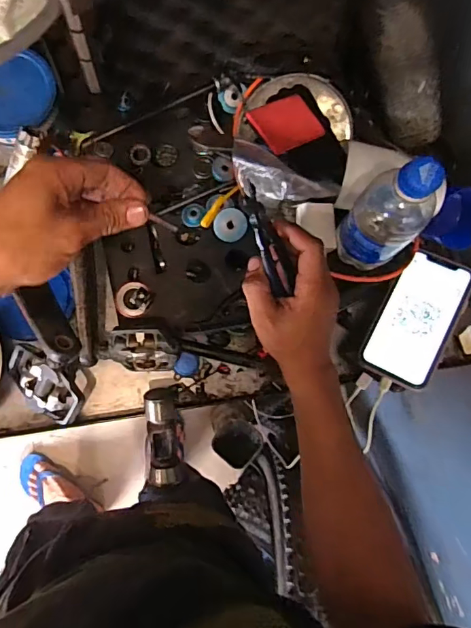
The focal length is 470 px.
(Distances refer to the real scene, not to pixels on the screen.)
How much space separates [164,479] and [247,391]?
13.3 centimetres

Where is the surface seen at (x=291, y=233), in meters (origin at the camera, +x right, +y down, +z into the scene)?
(0.052, -0.077, 0.448)

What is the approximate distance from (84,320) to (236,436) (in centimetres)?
62.9

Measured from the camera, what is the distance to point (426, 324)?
1.807 feet

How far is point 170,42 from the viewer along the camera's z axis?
477 mm

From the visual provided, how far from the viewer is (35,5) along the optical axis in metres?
0.14

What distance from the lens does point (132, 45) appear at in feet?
1.52

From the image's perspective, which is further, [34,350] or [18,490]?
[18,490]

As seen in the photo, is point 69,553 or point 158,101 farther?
point 158,101

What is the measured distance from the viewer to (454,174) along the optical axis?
56.1cm

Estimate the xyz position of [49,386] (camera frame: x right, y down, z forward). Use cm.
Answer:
(-20.2, 7.8, 50.4)

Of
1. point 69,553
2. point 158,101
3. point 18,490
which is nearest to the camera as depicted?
point 69,553

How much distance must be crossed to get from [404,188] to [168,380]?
327 millimetres

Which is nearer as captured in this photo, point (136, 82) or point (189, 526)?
point (136, 82)

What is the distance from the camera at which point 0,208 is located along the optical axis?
0.935 feet

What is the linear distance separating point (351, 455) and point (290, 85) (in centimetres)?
39.3

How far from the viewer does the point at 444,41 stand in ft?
1.71

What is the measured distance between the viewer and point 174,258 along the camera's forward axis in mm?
525

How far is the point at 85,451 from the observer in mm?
1343

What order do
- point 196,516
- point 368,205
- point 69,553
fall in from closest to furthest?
1. point 368,205
2. point 69,553
3. point 196,516

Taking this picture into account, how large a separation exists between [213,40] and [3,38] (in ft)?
1.35

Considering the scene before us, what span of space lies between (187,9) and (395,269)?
13.70 inches

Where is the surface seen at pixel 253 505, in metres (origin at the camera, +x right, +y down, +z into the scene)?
(0.036, 0.443, 1.157)
